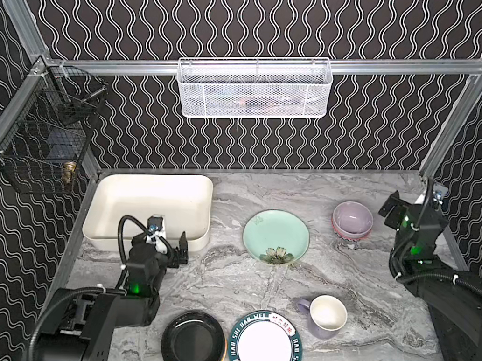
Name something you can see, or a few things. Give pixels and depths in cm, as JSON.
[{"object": "white plate green rim", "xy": [266, 347], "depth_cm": 85.4}, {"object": "lilac ceramic bowl", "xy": [351, 220], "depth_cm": 104.7}, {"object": "black round plate", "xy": [186, 341], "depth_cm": 84.4}, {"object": "black wire basket", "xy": [41, 150], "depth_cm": 94.9}]
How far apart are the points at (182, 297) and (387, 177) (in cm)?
79.8
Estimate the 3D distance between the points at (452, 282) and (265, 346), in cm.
45.6
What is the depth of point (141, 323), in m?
0.670
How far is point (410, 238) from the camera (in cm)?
66.1
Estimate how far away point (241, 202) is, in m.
1.144
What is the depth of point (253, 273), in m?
0.980
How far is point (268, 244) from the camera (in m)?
1.019
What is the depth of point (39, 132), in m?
0.954
